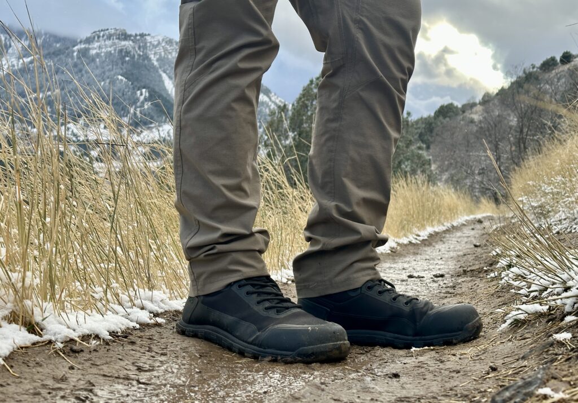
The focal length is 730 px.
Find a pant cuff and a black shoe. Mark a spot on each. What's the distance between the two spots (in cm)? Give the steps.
Pant cuff: pixel (334, 286), depth ≈ 113.1 cm
Black shoe: pixel (394, 317), depth ≈ 110.8 cm
Offset in the image plane ≈ 10.1 cm
Depth offset = 113.1 - 110.8 = 2.3 cm
Straight-line distance = sqrt(offset in the image plane^2 + depth offset^2) = sqrt(10.1^2 + 2.3^2) = 10.4 cm
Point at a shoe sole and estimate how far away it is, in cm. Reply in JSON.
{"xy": [267, 354], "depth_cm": 100.4}
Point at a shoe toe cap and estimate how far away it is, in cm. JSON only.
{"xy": [300, 336], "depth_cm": 99.3}
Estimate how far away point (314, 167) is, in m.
1.158
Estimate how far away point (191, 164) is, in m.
1.045
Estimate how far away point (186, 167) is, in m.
1.052
